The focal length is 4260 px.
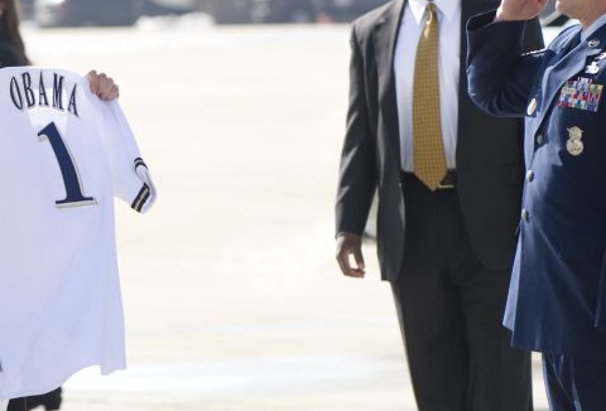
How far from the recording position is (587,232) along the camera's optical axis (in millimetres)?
10291

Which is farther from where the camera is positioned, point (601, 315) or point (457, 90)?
point (457, 90)

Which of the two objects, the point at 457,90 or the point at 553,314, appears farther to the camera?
the point at 457,90

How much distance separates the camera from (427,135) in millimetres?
13713

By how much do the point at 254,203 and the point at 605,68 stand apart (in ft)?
84.2

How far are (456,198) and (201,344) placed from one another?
860 cm

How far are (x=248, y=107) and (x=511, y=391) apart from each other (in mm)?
43884

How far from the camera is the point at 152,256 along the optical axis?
97.3ft

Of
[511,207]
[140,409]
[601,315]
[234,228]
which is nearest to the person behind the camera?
[601,315]

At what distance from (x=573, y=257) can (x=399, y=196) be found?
138 inches

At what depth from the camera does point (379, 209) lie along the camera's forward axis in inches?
551

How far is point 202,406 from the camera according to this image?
1874 centimetres

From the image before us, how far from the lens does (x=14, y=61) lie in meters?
17.9

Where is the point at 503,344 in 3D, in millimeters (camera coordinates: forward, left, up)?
(13695, -643, -448)

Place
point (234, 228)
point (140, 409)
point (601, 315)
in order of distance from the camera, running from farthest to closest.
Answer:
1. point (234, 228)
2. point (140, 409)
3. point (601, 315)

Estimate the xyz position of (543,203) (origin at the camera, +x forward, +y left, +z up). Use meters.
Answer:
(10.41, -0.59, 0.00)

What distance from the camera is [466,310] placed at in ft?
45.2

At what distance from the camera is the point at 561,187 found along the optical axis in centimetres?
1031

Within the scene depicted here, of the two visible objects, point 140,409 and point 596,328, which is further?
point 140,409

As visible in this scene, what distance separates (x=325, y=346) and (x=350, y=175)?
308 inches

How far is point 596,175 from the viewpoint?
10242 millimetres

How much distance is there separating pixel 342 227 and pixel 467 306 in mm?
550

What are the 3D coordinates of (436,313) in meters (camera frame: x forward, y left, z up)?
(13.85, -0.43, -0.35)
